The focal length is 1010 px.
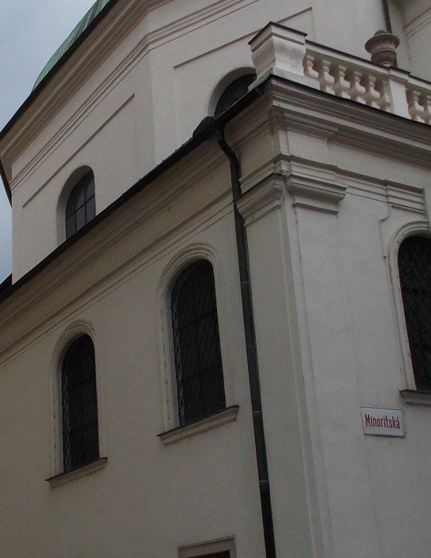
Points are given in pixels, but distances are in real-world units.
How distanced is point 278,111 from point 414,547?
4513 mm

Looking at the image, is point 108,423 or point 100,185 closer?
point 108,423

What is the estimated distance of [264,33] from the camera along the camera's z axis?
10797mm

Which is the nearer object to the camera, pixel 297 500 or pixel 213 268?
pixel 297 500

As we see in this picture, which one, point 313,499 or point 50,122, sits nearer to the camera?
point 313,499

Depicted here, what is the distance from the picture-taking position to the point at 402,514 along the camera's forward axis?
9.66 m

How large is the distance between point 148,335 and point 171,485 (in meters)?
1.90

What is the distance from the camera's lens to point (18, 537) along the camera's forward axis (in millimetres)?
14457

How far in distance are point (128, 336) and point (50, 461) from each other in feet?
8.46

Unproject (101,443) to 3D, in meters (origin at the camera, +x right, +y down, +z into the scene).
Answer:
(-1.44, 2.08, 12.69)

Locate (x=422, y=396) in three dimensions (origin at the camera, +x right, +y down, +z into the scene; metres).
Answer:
(2.11, 1.20, 10.33)

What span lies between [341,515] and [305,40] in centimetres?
506

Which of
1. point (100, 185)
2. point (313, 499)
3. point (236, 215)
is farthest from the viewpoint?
point (100, 185)

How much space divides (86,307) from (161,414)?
8.57 feet

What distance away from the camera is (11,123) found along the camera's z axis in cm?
2088

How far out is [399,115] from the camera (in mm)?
11351

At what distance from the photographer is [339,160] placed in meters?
10.9

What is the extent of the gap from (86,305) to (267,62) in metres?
4.51

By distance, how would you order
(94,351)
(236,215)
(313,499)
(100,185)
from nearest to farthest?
1. (313,499)
2. (236,215)
3. (94,351)
4. (100,185)

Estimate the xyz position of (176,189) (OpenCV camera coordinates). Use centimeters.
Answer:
(-46, -104, 1188)

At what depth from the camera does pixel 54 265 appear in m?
14.1

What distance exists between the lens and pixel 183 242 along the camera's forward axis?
38.6 ft

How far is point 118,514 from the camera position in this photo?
1209cm
